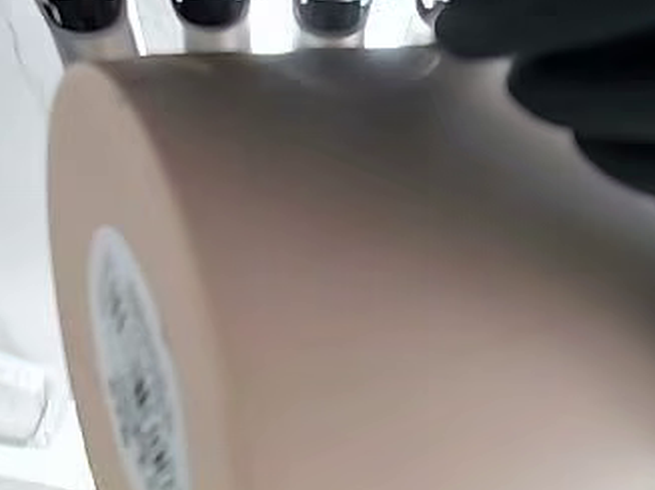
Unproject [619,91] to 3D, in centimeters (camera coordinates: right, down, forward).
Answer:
(2.8, -1.4, 6.0)

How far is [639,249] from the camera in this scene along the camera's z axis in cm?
8.9

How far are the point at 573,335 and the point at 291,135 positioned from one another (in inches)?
1.77

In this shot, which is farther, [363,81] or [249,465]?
[363,81]

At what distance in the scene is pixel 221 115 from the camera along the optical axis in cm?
7.6

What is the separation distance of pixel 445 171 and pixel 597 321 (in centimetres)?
2.9

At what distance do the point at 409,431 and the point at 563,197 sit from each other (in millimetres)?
38

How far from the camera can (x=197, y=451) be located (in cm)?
7.5

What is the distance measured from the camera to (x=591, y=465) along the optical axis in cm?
8.1

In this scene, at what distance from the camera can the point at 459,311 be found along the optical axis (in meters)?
0.078

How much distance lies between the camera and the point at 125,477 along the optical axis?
0.317ft

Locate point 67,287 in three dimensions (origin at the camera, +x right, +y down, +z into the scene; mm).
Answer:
(-47, 8, 112)

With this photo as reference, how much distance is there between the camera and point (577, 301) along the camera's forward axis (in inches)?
3.27

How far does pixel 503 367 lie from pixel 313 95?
43 mm

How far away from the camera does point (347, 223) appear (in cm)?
7.6

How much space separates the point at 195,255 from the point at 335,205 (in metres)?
0.018

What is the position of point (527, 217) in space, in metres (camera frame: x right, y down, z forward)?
(0.027, -0.004, 0.083)

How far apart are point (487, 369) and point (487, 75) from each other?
0.042 m

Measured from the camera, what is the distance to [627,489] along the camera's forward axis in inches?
3.31
